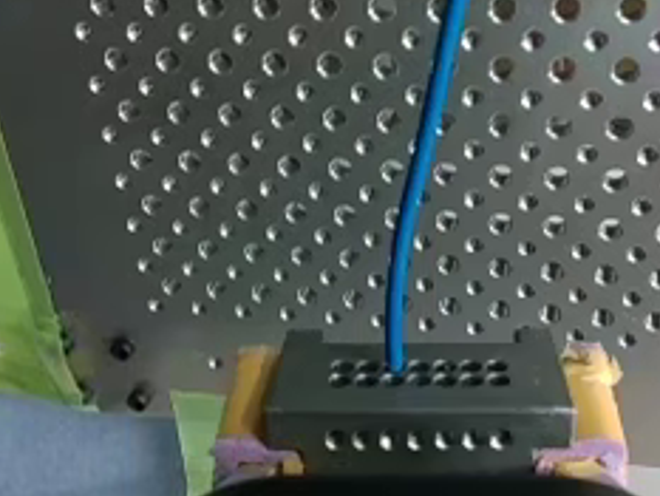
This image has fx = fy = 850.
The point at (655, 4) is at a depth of 25 centimetres.
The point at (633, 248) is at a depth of 31 centimetres.
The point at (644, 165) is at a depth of 28 centimetres.
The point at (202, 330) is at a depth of 38 centimetres.
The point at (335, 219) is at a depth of 33 centimetres.
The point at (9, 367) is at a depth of 43 centimetres.
